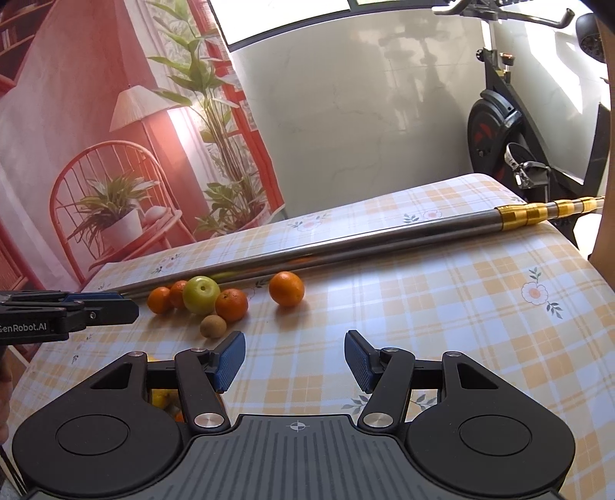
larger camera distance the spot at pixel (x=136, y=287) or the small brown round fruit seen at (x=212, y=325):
spot at pixel (x=136, y=287)
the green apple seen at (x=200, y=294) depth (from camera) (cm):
32.4
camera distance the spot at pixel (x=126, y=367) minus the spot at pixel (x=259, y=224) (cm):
-113.0
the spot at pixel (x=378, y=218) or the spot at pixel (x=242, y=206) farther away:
spot at pixel (x=242, y=206)
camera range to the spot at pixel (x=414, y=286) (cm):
27.1
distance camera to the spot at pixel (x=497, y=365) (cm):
17.1
